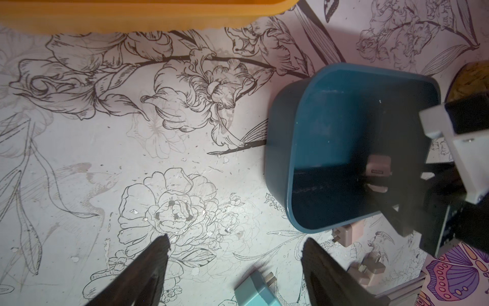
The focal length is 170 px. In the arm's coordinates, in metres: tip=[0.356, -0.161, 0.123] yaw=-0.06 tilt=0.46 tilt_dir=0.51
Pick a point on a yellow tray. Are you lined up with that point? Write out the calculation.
Yellow tray: pixel (41, 16)
Where the gripper would land: (198, 176)
Offset right in the image ~ -0.081 m
Offset up in the image ~ 0.112 m
Image right, in the arm's axes = (cos(yaw), sin(yaw)) = (cos(-0.06), sin(-0.06)) = (0.998, -0.060)
Image up, in the arm's axes = (-sin(yaw), cos(yaw)) = (0.060, 0.998)
Move = offset right * image right + offset up * image up = -0.081 * (0.998, -0.060) + 0.112 * (0.060, 0.998) = (-0.074, 0.117) m
Goal = tip + move = (0.356, -0.161) + (-0.074, 0.117) = (0.282, -0.044) m
Distance to move = sqrt((-0.074)**2 + 0.117**2) = 0.138 m
Lined up (within 0.02 m)? 0.138 >= 0.02, so no
